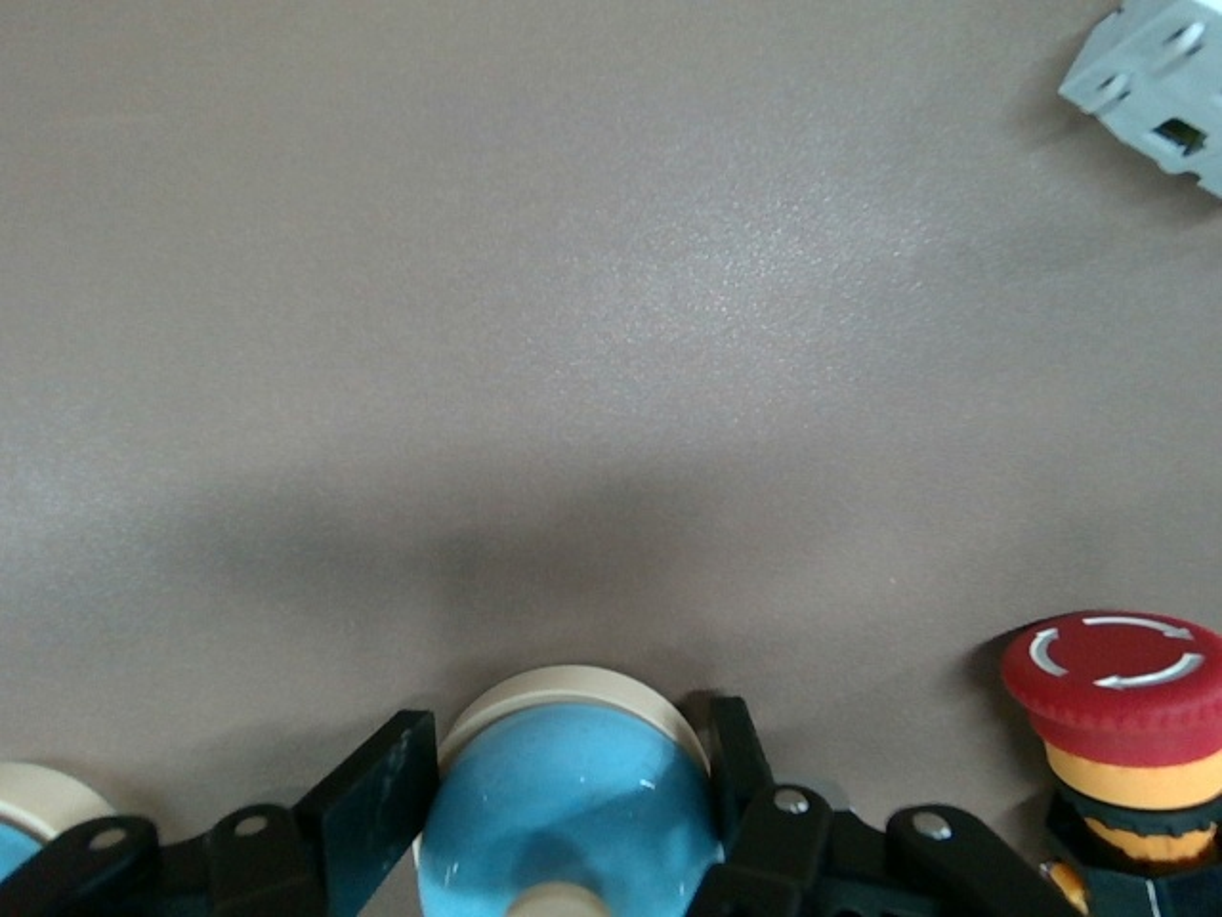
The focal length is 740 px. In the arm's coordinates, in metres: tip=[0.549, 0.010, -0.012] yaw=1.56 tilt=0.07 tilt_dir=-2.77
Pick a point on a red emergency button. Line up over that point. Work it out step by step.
Red emergency button: at (1112, 698)
Going straight down, the gripper lands at: (566, 730)
Offset right in the picture ≈ 0.097 m
Offset up in the picture ≈ 0.020 m
Picture right, in the arm's axes = (cos(yaw), sin(yaw)) = (cos(1.56), sin(1.56)) = (0.011, 1.000)
Picture up, in the arm's axes = (-sin(yaw), cos(yaw)) = (-1.000, 0.011)
Move = offset right × picture right + offset up × picture up = 0.097 × (0.011, 1.000) + 0.020 × (-1.000, 0.011) = (-0.019, 0.097) m
Goal = tip + move = (0.549, 0.010) + (-0.019, 0.097) = (0.530, 0.107) m
Length of the move = √((-0.019)² + 0.097²) = 0.099 m
Lined up to begin with (within 0.02 m)? 0.099 ≥ 0.02, so no
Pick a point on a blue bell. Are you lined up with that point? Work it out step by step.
Blue bell: at (566, 812)
Going straight down, the gripper lands at: (566, 730)
Offset right in the picture ≈ 0.004 m
Offset up in the picture ≈ 0.006 m (as if seen from straight overhead; perspective puts the point's pixel below the landing spot)
Picture right, in the arm's axes = (cos(yaw), sin(yaw)) = (cos(1.56), sin(1.56)) = (0.011, 1.000)
Picture up, in the arm's axes = (-sin(yaw), cos(yaw)) = (-1.000, 0.011)
Move = offset right × picture right + offset up × picture up = 0.004 × (0.011, 1.000) + 0.006 × (-1.000, 0.011) = (-0.006, 0.004) m
Goal = tip + move = (0.549, 0.010) + (-0.006, 0.004) = (0.543, 0.014) m
Length of the move = √((-0.006)² + 0.004²) = 0.007 m
Lined up (within 0.02 m)? 0.007 < 0.02, so yes
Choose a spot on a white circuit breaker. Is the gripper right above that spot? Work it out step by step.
White circuit breaker: at (1154, 86)
Going straight down, the gripper lands at: (566, 730)
Offset right in the picture ≈ 0.109 m
Offset up in the picture ≈ 0.127 m
Picture right, in the arm's axes = (cos(yaw), sin(yaw)) = (cos(1.56), sin(1.56)) = (0.011, 1.000)
Picture up, in the arm's axes = (-sin(yaw), cos(yaw)) = (-1.000, 0.011)
Move = offset right × picture right + offset up × picture up = 0.109 × (0.011, 1.000) + 0.127 × (-1.000, 0.011) = (-0.126, 0.110) m
Goal = tip + move = (0.549, 0.010) + (-0.126, 0.110) = (0.423, 0.120) m
Length of the move = √((-0.126)² + 0.110²) = 0.167 m
Lined up (within 0.02 m)? 0.167 ≥ 0.02, so no
